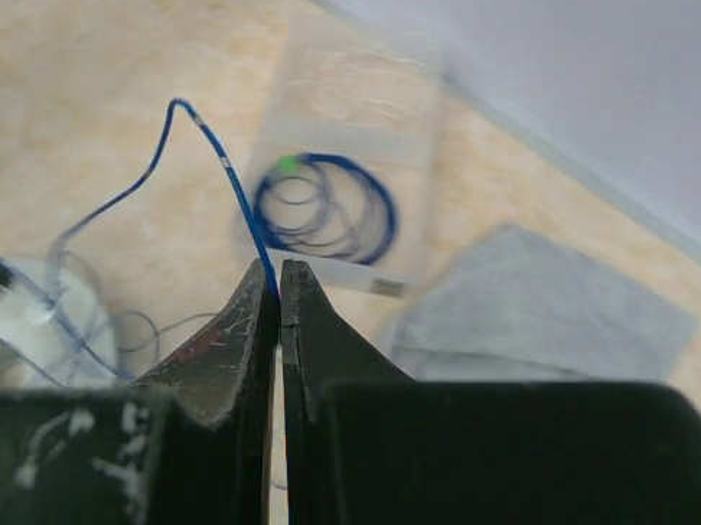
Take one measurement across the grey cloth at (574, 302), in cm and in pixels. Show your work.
True size ≈ 24.4 cm
Endpoints: (416, 302), (671, 302)
Size in the image = 671 − 416 = 255 px
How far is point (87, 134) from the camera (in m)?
0.68
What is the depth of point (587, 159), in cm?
65.7
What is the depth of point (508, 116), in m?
0.69
